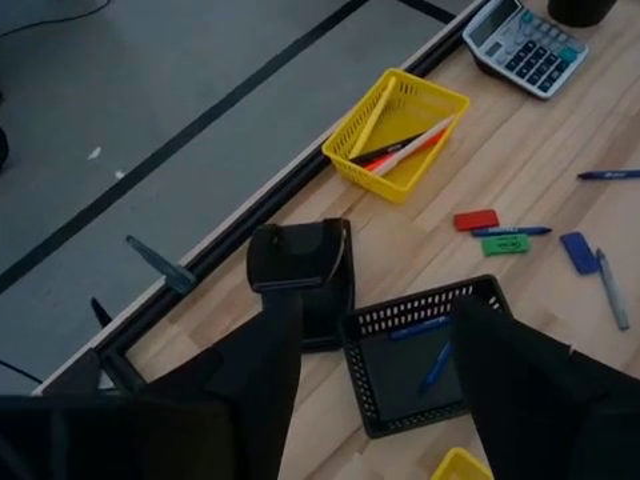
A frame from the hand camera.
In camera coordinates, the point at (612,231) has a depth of 456mm.
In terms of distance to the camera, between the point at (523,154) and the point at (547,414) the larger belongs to the point at (523,154).
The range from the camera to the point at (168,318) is 482mm.
